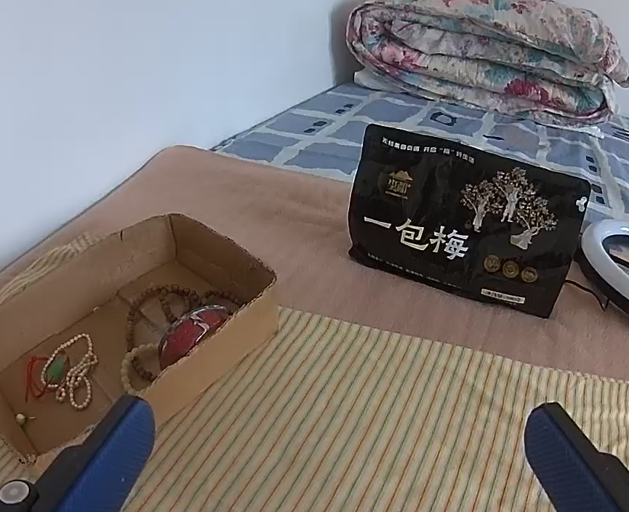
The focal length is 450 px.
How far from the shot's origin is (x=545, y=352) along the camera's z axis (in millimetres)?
381

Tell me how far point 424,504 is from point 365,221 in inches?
11.36

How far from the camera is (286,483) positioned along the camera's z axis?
28.2cm

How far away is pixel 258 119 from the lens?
94.3 cm

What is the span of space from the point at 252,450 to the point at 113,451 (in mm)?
242

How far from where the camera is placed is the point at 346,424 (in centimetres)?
32.4

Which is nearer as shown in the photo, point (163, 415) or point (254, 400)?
point (163, 415)

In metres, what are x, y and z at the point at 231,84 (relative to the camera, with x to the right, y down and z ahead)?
(-0.165, -0.338, 0.828)

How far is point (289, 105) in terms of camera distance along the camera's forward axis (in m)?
1.039

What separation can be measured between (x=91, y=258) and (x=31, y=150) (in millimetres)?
226

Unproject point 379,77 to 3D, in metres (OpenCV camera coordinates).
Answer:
(0.172, -0.480, 1.128)

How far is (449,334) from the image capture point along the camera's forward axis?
40.5 cm

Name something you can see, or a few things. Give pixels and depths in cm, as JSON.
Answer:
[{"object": "box", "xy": [217, 353], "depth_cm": 33.6}]

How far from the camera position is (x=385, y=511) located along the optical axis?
0.864 feet

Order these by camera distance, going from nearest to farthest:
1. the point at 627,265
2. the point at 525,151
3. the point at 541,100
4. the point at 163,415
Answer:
1. the point at 163,415
2. the point at 627,265
3. the point at 525,151
4. the point at 541,100

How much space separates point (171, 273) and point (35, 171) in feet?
0.857

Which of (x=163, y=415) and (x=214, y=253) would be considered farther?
(x=214, y=253)

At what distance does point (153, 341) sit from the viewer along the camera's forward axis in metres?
0.382
